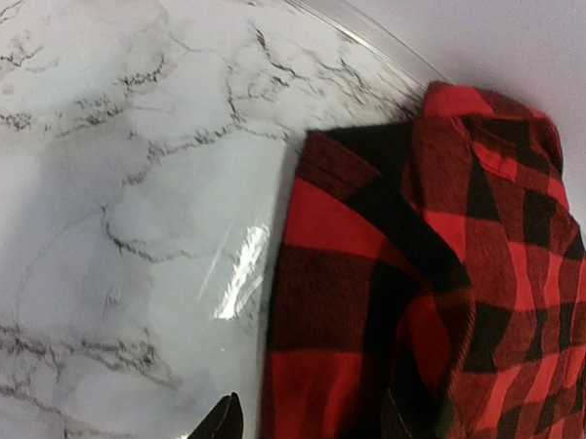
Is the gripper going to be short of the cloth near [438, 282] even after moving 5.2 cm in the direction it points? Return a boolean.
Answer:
False
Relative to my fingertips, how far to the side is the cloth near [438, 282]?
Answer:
Right 4.6 cm.
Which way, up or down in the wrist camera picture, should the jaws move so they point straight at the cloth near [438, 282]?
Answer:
Up.
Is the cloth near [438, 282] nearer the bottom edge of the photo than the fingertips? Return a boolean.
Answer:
False.
